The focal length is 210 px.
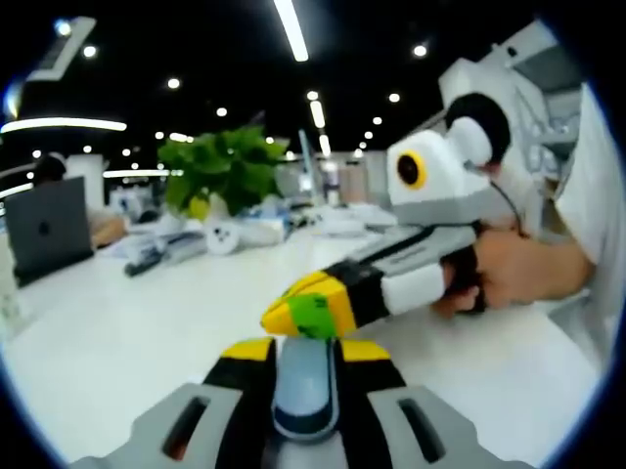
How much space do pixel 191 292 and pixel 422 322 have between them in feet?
0.79

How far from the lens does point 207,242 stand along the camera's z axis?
0.35 m

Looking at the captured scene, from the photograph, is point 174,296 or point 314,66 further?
point 314,66

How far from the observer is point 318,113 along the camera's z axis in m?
4.05

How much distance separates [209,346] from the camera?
12.8cm

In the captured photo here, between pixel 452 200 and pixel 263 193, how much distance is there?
36.9 centimetres

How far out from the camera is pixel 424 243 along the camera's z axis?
11.4cm

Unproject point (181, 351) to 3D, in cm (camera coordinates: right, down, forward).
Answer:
(-9.6, 8.1, 11.7)

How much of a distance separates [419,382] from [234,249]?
1.230 feet

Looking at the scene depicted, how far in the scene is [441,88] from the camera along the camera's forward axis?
1940 mm

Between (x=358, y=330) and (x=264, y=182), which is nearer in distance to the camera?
(x=358, y=330)

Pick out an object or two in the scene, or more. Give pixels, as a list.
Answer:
- white bench (117, 342)

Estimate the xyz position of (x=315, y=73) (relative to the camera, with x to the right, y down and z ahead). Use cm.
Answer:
(7.5, -276.0, 258.8)

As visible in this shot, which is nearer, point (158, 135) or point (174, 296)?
point (174, 296)

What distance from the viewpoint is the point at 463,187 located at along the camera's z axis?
0.330 feet

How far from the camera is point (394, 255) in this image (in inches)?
4.54

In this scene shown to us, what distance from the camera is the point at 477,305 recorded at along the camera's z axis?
12.2cm

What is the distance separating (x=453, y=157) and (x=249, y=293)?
8.72 inches
